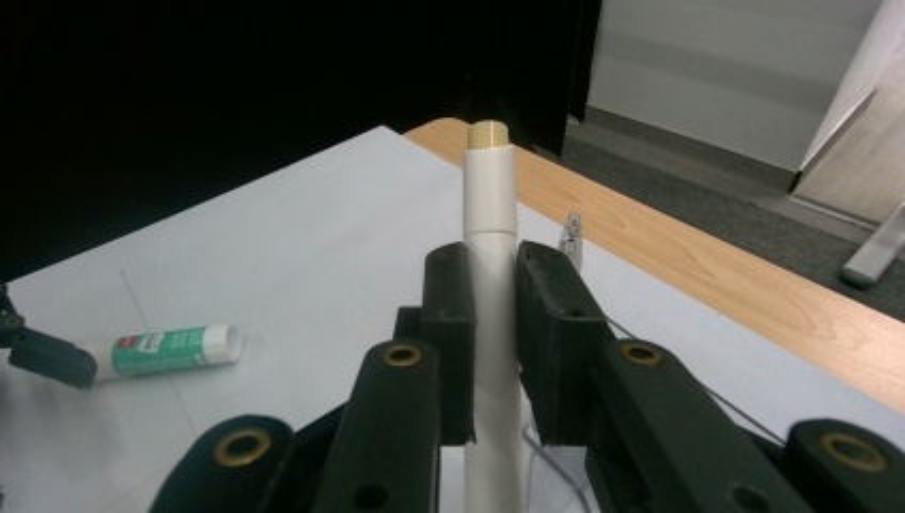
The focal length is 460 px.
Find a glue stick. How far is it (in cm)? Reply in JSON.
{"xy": [161, 351], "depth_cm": 28.5}
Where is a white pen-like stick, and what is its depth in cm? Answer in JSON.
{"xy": [494, 475], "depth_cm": 8.5}
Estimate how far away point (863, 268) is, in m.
1.099
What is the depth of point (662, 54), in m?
1.438
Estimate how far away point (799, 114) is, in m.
1.262
